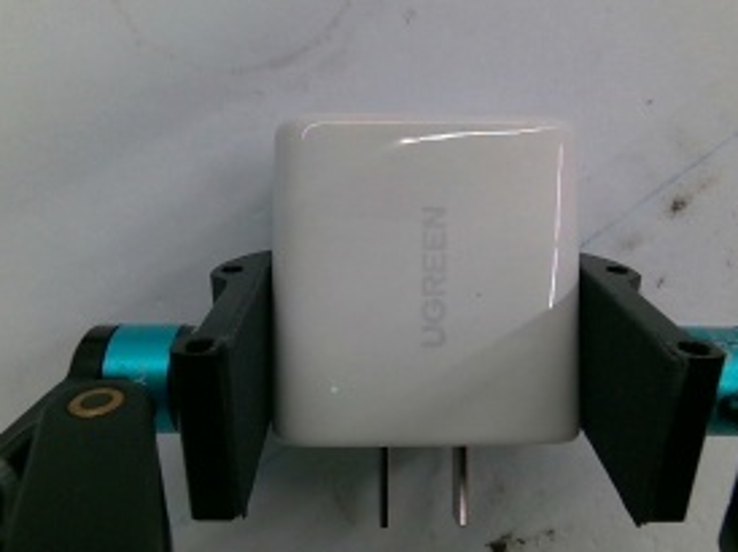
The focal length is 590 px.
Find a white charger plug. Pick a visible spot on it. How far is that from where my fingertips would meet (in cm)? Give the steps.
Where the fingertips would meet: pixel (419, 324), depth ≈ 11.2 cm
White charger plug: pixel (426, 249), depth ≈ 7.7 cm
Forward = object depth - fingertip depth = 7.7 - 11.2 = -3.5 cm
Right of the fingertips ≈ -0.2 cm
Down from the fingertips ≈ -1.2 cm
Straight-line distance = sqrt(forward^2 + right^2 + down^2) = sqrt((-3.5)^2 + (-0.2)^2 + (-1.2)^2) = 3.7 cm
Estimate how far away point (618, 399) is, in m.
0.074
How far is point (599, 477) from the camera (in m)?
0.111
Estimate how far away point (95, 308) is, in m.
0.106
